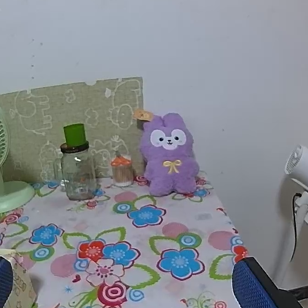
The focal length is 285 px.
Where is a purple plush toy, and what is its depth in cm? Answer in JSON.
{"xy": [170, 155], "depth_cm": 69.0}
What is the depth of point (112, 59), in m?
0.72
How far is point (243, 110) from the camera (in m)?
0.76
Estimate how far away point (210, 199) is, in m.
0.66
